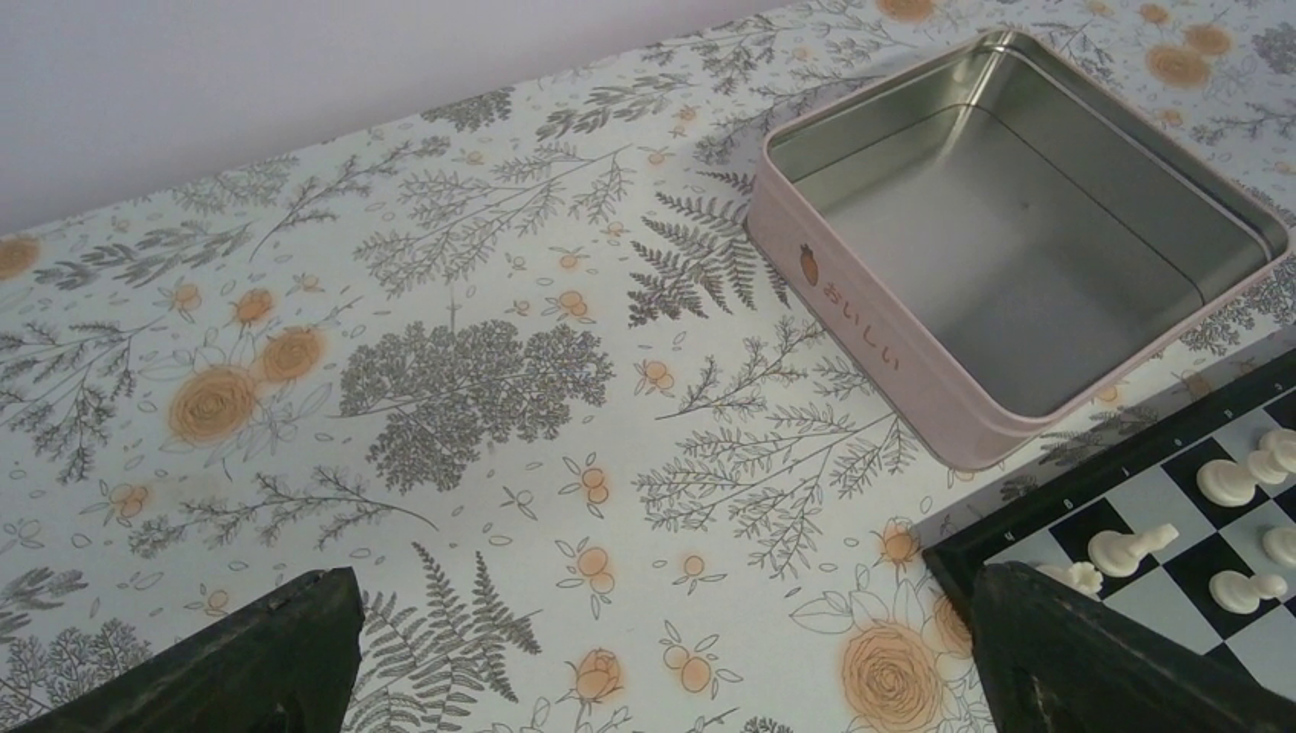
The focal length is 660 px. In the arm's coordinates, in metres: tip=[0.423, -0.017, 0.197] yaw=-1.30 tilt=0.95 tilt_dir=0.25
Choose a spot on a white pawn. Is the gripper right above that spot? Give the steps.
White pawn: at (1117, 550)
Spot straight below the gripper: (654, 686)
Gap right in the image ≈ 0.184 m
Gap up in the image ≈ 0.047 m
Image right, in the arm's axes = (cos(yaw), sin(yaw)) = (cos(-1.30), sin(-1.30)) = (0.267, -0.964)
Image up, in the arm's axes = (-sin(yaw), cos(yaw)) = (0.964, 0.267)
Move = gap right × image right + gap up × image up = 0.184 × (0.267, -0.964) + 0.047 × (0.964, 0.267) = (0.094, -0.165) m
Goal = tip + move = (0.423, -0.017) + (0.094, -0.165) = (0.517, -0.182) m
Distance to move = √(0.094² + (-0.165)²) = 0.190 m
Lined up (within 0.02 m)? 0.190 ≥ 0.02, so no
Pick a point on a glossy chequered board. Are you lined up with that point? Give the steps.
Glossy chequered board: at (1145, 495)
Spot straight below the gripper: (654, 686)
Gap right in the image ≈ 0.209 m
Gap up in the image ≈ 0.072 m
Image right, in the arm's axes = (cos(yaw), sin(yaw)) = (cos(-1.30), sin(-1.30)) = (0.267, -0.964)
Image up, in the arm's axes = (-sin(yaw), cos(yaw)) = (0.964, 0.267)
Move = gap right × image right + gap up × image up = 0.209 × (0.267, -0.964) + 0.072 × (0.964, 0.267) = (0.125, -0.182) m
Goal = tip + move = (0.423, -0.017) + (0.125, -0.182) = (0.548, -0.199) m
Distance to move = √(0.125² + (-0.182)²) = 0.221 m
Lined up (within 0.02 m)? 0.221 ≥ 0.02, so no
